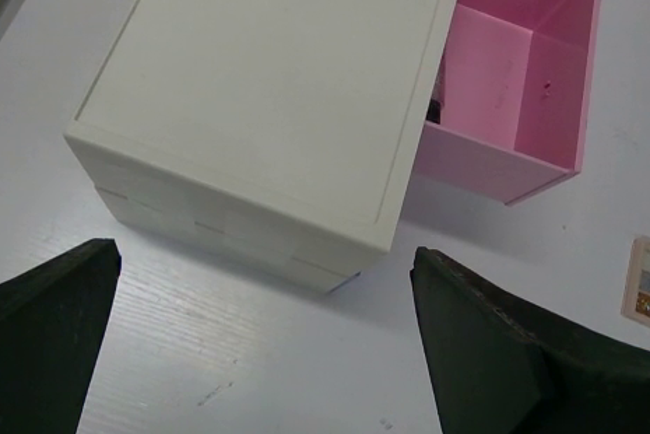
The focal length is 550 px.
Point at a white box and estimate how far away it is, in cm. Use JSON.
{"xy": [248, 123], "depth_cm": 27.6}
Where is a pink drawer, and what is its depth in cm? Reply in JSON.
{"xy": [512, 126], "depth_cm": 38.4}
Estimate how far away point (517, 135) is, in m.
0.380
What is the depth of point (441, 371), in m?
0.123
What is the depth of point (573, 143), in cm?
31.1
